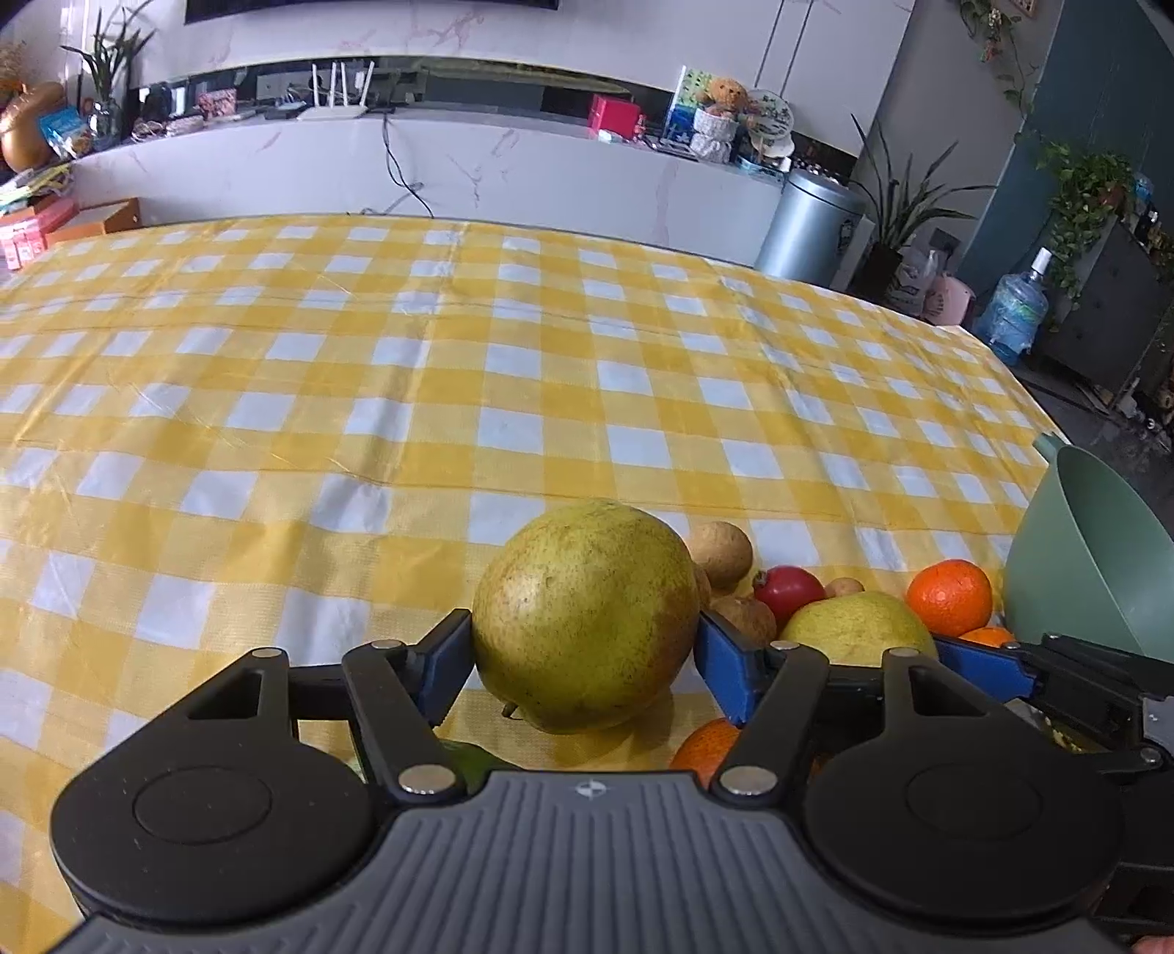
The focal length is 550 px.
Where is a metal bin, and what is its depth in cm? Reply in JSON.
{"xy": [808, 221], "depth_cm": 134.6}
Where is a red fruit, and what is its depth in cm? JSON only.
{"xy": [791, 591], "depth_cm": 19.2}
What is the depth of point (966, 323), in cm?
179.4
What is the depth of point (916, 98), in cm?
139.3
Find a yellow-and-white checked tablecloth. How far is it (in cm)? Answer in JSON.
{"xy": [441, 382], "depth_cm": 26.7}
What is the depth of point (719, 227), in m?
1.562
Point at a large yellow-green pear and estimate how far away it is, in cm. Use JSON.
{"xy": [585, 613], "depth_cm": 12.4}
